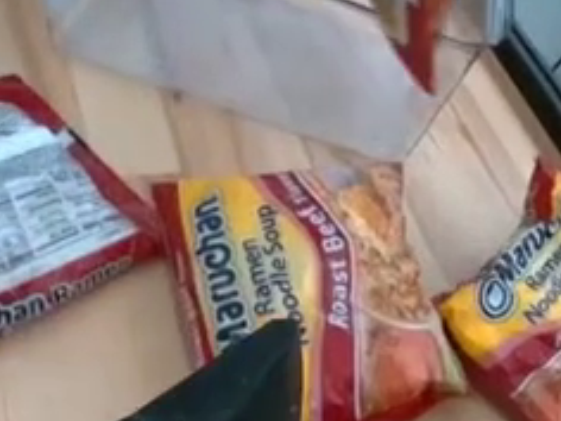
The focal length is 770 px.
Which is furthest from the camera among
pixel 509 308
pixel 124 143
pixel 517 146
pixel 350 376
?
pixel 517 146

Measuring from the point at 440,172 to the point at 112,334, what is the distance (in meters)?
0.217

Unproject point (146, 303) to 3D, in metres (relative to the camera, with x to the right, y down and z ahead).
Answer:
(-0.057, 0.040, 0.350)

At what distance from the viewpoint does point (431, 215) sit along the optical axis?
1.410 feet

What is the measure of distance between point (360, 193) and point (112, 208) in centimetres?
11.0

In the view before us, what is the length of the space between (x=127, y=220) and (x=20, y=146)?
0.177 ft

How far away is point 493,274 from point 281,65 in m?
0.156

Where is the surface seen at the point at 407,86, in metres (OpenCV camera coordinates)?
(0.067, -0.065, 0.401)

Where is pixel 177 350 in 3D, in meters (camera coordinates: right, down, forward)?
(-0.042, 0.059, 0.338)

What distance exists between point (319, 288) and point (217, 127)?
0.145 metres

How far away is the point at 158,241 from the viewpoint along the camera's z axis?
14.27 inches

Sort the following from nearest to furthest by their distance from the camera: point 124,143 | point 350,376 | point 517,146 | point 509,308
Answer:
1. point 350,376
2. point 509,308
3. point 124,143
4. point 517,146

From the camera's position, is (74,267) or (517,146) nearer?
(74,267)

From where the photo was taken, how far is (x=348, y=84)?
0.409 meters

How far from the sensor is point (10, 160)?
1.118 feet

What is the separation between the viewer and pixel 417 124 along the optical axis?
42.1 centimetres

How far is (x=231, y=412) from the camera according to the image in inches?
2.99

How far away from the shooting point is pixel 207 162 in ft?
1.364

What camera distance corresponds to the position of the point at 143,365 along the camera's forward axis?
0.330 meters

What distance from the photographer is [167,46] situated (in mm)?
416

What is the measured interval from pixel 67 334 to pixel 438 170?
232 mm

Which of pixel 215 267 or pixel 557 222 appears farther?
pixel 557 222

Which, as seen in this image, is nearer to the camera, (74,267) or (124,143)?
(74,267)
